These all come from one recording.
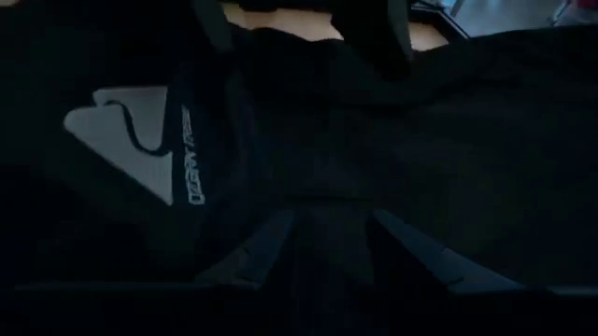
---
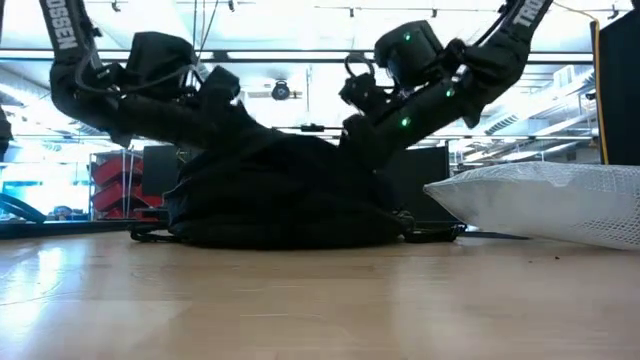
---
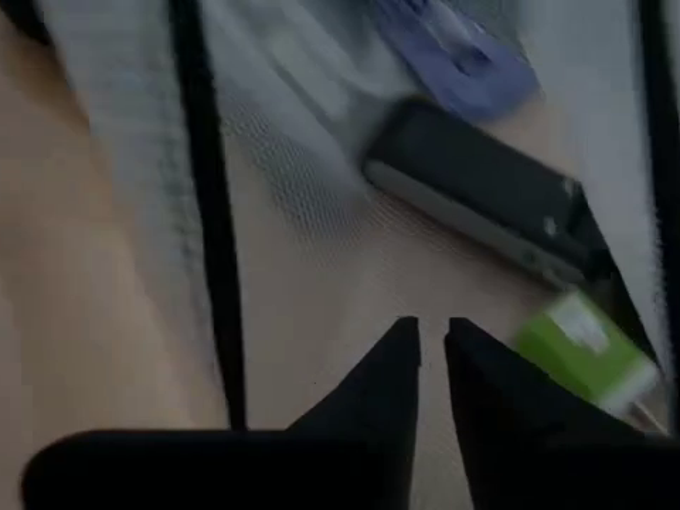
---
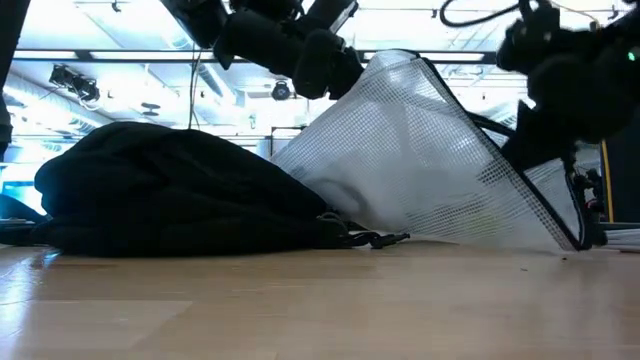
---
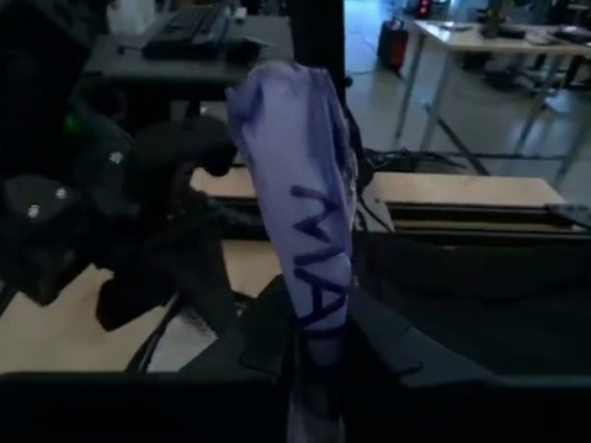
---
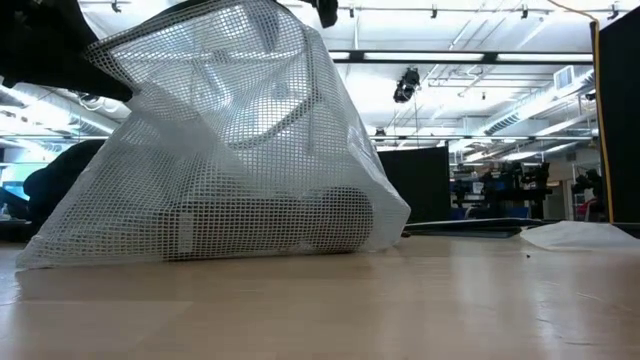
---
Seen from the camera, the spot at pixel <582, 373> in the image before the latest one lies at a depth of 33.8 cm.
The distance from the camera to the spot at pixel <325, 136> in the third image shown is 21.6 cm.
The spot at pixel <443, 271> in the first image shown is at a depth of 6.3 cm.
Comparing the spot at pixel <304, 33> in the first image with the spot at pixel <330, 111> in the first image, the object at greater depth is the spot at pixel <304, 33> in the first image.
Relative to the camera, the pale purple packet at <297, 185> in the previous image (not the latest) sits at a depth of 7.4 cm.
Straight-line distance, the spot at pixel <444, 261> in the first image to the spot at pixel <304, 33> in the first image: 37.7 cm.
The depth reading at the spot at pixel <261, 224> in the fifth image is 51.5 cm.
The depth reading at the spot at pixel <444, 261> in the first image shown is 6.6 cm.
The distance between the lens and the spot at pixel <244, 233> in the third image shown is 19.3 cm.
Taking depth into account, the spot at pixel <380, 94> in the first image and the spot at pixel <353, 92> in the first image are 2.3 cm apart.
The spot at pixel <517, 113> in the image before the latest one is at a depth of 341.5 cm.
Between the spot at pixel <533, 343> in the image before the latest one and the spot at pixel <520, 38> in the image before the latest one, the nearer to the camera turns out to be the spot at pixel <533, 343> in the image before the latest one.
